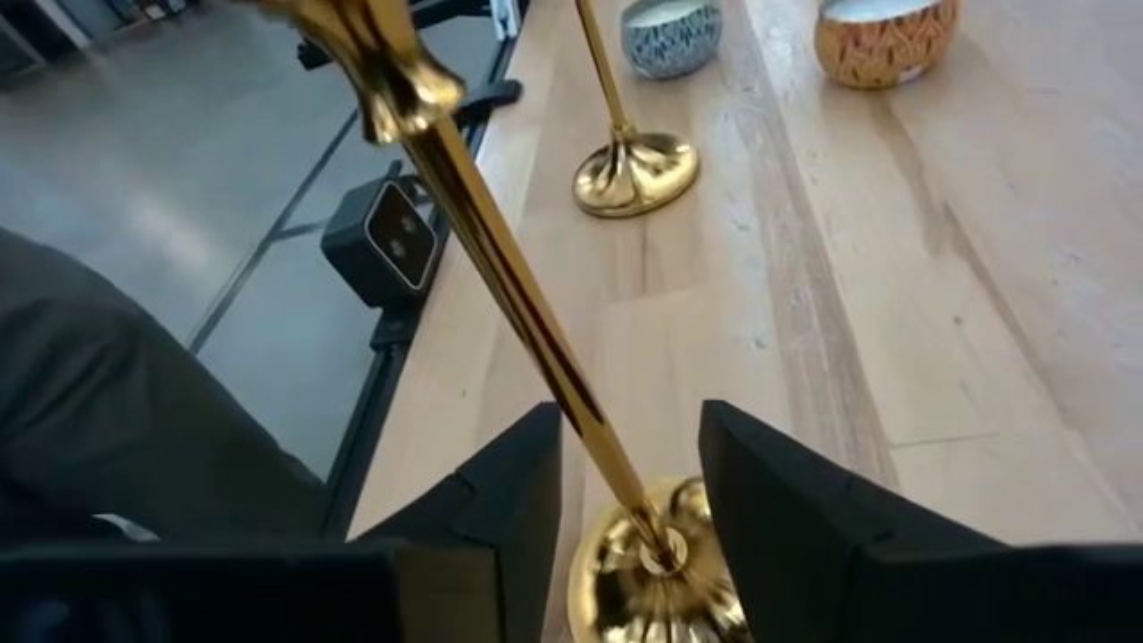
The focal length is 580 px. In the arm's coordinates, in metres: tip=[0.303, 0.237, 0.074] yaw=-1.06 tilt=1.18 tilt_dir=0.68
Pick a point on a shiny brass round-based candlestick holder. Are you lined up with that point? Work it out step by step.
Shiny brass round-based candlestick holder: at (652, 595)
Spot straight below the gripper: (710, 566)
Gap right in the image ~ -0.017 m
Gap up in the image ~ -0.005 m
Image right, in the arm's axes = (cos(yaw), sin(yaw)) = (cos(-1.06), sin(-1.06)) = (0.489, -0.872)
Image up, in the arm's axes = (-sin(yaw), cos(yaw)) = (0.872, 0.489)
Move = gap right * image right + gap up * image up = -0.017 * (0.489, -0.872) + (-0.005) * (0.872, 0.489) = (-0.013, 0.012) m
Target = tip + move = (0.303, 0.237) + (-0.013, 0.012) = (0.290, 0.249) m
Length of the move = sqrt((-0.013)**2 + 0.012**2) = 0.018 m
Lined up (within 0.02 m)? 0.018 < 0.02, so yes
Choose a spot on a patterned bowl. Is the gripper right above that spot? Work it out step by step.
Patterned bowl: at (668, 45)
Spot straight below the gripper: (710, 566)
Gap right in the image ~ 0.029 m (measured parallel to the ground, though from here the point appears left of the landing spot)
Gap up in the image ~ 0.291 m
Image right, in the arm's axes = (cos(yaw), sin(yaw)) = (cos(-1.06), sin(-1.06)) = (0.489, -0.872)
Image up, in the arm's axes = (-sin(yaw), cos(yaw)) = (0.872, 0.489)
Move = gap right * image right + gap up * image up = 0.029 * (0.489, -0.872) + 0.291 * (0.872, 0.489) = (0.268, 0.117) m
Target = tip + move = (0.303, 0.237) + (0.268, 0.117) = (0.571, 0.354) m
Length of the move = sqrt(0.268**2 + 0.117**2) = 0.292 m
Lined up (within 0.02 m)? 0.292 >= 0.02, so no
